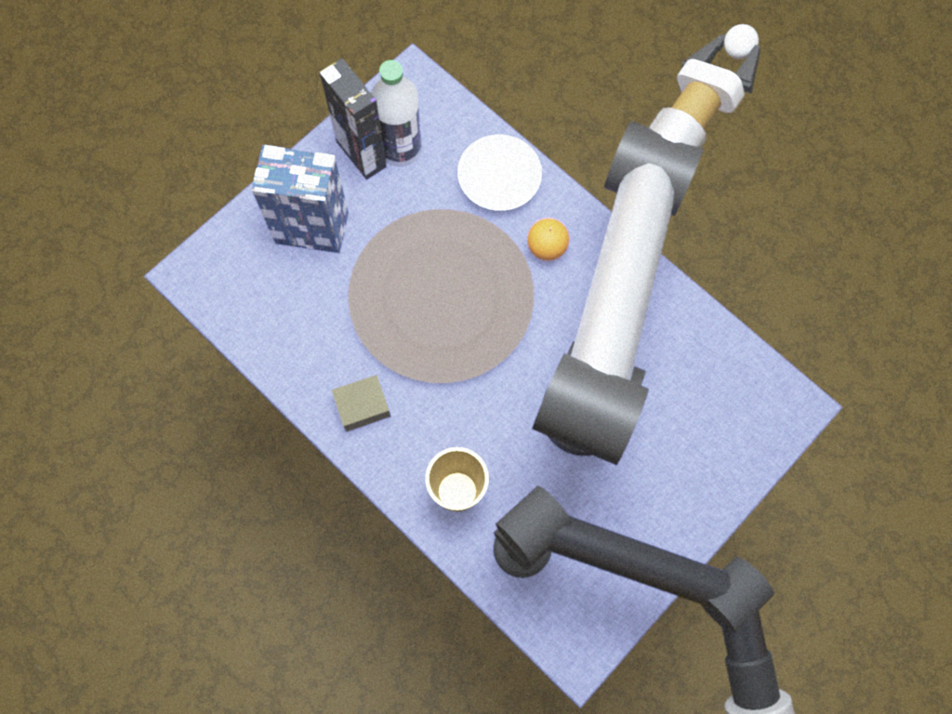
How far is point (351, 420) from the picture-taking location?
1.320 metres

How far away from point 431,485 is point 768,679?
46.1 centimetres

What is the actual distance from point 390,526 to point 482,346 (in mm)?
934

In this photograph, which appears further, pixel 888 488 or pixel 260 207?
pixel 888 488

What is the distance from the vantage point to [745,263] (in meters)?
2.408

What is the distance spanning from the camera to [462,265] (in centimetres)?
142.6

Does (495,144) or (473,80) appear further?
(473,80)

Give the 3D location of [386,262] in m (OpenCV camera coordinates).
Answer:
(-0.131, -0.137, 1.420)

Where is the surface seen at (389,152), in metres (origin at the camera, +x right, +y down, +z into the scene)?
(-0.128, -0.303, 1.440)

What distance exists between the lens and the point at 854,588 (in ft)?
7.140

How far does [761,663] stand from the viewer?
1091 millimetres

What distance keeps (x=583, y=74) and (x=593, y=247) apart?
49.91 inches

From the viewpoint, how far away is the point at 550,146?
2.499 meters

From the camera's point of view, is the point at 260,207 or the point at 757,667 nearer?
the point at 757,667

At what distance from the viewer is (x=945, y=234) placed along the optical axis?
2.439 meters

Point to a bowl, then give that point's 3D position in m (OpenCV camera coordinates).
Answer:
[499, 172], at (0.036, -0.279, 1.472)

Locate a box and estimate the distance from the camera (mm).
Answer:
(354, 118), 1302 mm

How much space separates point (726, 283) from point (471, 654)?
107.3 cm

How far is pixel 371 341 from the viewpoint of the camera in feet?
4.524
